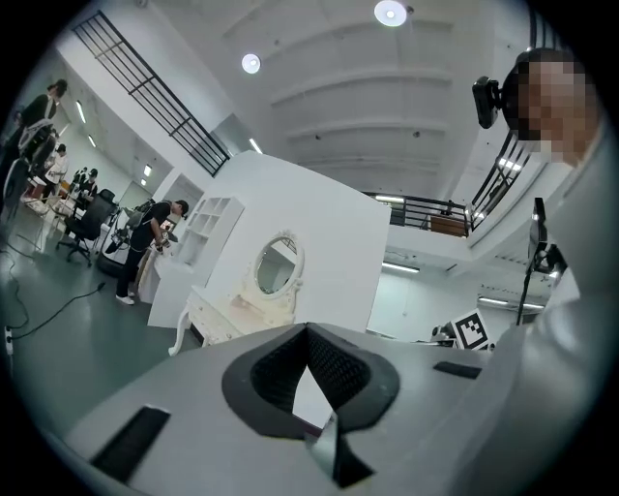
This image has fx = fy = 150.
* **larger camera distance point 427,176 or point 424,312:** point 427,176
* **camera depth of point 431,161:** 3.30 metres
* **greater camera distance (point 331,258, point 219,270):** point 219,270
* **estimated depth of point 214,206:** 2.00 metres
